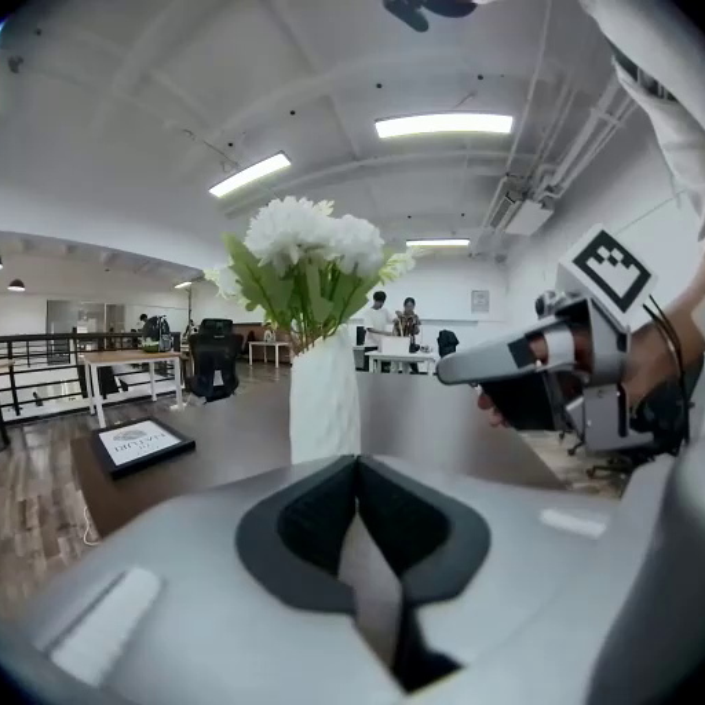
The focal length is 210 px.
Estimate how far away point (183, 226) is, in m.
2.535
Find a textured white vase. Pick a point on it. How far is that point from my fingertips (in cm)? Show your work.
Where the fingertips would meet: pixel (364, 446), depth ≈ 11.0 cm
Textured white vase: pixel (325, 409), depth ≈ 17.2 cm
Ahead = object depth - fingertip depth = 17.2 - 11.0 = 6.2 cm
Right of the fingertips ≈ -2.9 cm
Down from the fingertips ≈ -0.4 cm
Total distance = sqrt(ahead^2 + right^2 + down^2) = sqrt(6.2^2 + (-2.9)^2 + (-0.4)^2) = 6.9 cm
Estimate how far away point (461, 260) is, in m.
4.370
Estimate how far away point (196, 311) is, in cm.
535.9
